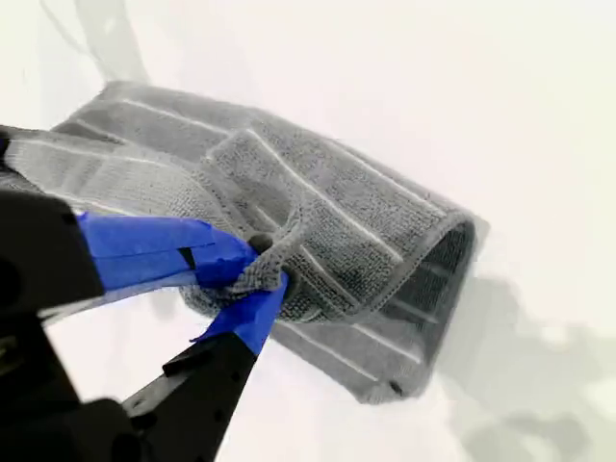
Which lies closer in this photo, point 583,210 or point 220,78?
point 583,210

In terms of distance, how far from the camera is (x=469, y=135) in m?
0.199

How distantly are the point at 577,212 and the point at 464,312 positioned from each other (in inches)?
2.57

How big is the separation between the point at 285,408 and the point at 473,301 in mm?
141

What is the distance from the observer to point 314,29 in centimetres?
23.7

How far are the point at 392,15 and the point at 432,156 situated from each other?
0.230ft

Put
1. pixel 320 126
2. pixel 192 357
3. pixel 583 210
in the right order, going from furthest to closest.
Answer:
pixel 320 126, pixel 583 210, pixel 192 357

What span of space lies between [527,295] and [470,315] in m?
0.027

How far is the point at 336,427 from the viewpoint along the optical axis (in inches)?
10.04

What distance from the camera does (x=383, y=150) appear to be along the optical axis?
0.226 meters

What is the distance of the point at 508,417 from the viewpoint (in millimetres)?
207

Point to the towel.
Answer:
[338,211]

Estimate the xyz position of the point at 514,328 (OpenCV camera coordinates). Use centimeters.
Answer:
(9.3, 4.5, 20.0)

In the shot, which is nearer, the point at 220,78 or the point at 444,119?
the point at 444,119

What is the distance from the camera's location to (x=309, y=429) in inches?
10.52

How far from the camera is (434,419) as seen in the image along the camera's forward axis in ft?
0.739

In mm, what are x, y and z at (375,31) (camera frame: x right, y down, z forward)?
(32, -99, 216)

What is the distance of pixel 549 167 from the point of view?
182 millimetres
